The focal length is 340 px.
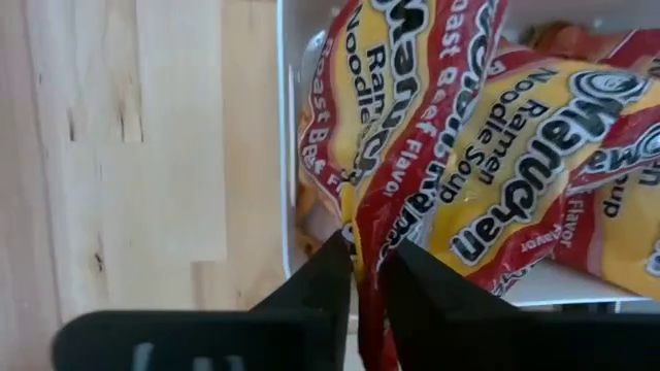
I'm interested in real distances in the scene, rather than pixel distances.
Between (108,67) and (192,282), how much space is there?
0.426 ft

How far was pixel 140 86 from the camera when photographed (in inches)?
7.19

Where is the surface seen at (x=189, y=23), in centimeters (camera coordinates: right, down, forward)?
(-7.9, -9.0, 18.1)

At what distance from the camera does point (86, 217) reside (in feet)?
0.62

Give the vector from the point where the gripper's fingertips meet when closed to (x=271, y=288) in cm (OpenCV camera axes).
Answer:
(-5.0, 4.4, 9.9)

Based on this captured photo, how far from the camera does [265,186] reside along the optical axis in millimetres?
198

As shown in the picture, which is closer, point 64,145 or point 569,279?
point 569,279

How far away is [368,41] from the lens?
0.10 metres

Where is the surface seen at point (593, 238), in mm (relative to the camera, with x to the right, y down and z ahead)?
(112, 22, 144)

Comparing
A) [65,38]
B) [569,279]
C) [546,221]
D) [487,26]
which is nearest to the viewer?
[487,26]

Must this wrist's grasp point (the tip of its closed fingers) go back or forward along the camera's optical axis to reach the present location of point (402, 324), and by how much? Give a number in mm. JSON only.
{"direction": "back", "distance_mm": 30}

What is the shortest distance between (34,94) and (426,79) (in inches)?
8.10

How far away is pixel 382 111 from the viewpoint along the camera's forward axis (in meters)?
0.10

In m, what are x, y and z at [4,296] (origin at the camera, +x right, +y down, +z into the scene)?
(-0.190, 0.062, 0.191)

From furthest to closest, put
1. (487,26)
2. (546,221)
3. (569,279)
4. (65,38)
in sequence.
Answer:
(65,38) > (569,279) > (546,221) > (487,26)

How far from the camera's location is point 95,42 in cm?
17.7

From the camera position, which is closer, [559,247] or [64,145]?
[559,247]

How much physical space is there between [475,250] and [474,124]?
49 millimetres

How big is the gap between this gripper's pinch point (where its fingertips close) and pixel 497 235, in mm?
46

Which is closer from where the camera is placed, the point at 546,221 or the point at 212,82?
the point at 546,221

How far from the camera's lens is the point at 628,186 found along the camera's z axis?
0.434 feet

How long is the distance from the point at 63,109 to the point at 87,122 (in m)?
0.01

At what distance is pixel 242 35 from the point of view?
0.18 metres

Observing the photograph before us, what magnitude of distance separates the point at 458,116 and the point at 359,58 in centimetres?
3.7

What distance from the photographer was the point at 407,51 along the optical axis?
0.10 metres

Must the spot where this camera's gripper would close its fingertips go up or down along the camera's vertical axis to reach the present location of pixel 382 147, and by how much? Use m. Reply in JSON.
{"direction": "up", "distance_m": 0.029}

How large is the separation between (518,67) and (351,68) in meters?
0.07
